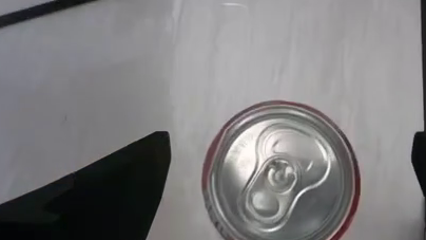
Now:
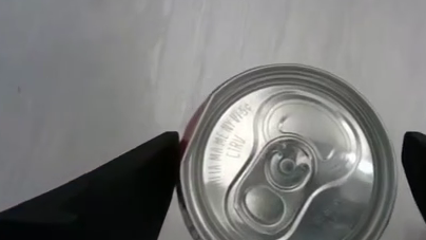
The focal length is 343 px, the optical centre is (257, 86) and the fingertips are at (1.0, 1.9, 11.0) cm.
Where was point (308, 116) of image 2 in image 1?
[293, 141]
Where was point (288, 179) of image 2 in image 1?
[281, 185]
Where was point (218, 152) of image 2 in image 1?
[232, 169]
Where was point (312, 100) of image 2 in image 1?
[296, 129]
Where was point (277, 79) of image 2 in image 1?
[271, 114]
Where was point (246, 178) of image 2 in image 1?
[252, 186]
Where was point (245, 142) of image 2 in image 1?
[249, 161]
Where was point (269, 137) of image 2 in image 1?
[266, 157]
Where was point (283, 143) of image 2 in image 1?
[276, 160]
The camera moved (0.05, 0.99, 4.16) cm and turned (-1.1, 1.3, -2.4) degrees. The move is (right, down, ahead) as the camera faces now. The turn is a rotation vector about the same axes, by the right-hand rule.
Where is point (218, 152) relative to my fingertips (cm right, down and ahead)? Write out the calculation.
Match in image 1: (232, 169)
Lens distortion: small
With the camera's turn undone = (232, 169) rotated by (1.1, -1.3, 2.4) degrees = (221, 161)
Parallax in y = 161 - 152 = 9 px, too small to triangulate
Depth by eye ≈ 9.4 cm
Right of the camera = (x - centre x) * depth / focal length = (218 - 257) * 9.4 / 343 = -1.1 cm
Down from the camera = (y - centre y) * depth / focal length = (152 - 86) * 9.4 / 343 = 1.8 cm
Offset = (right, down, depth) - fingertips = (-1.1, 1.8, 9.4) - (1.0, 1.9, 11.0) = (-2.1, -0.1, -1.6) cm
Is that point where the fingertips would close? maybe
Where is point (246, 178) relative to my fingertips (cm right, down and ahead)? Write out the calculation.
Match in image 1: (252, 186)
Lens distortion: small
With the camera's turn undone = (252, 186) rotated by (1.1, -1.3, 2.4) degrees = (240, 179)
Parallax in x = 240 - 246 = -6 px, too small to triangulate
Depth by eye ≈ 9.2 cm
Right of the camera = (x - centre x) * depth / focal length = (246 - 257) * 9.2 / 343 = -0.3 cm
Down from the camera = (y - centre y) * depth / focal length = (178 - 86) * 9.2 / 343 = 2.5 cm
Offset = (right, down, depth) - fingertips = (-0.3, 2.5, 9.2) - (1.0, 1.9, 11.0) = (-1.3, 0.6, -1.8) cm
Is that point where the fingertips would close? yes
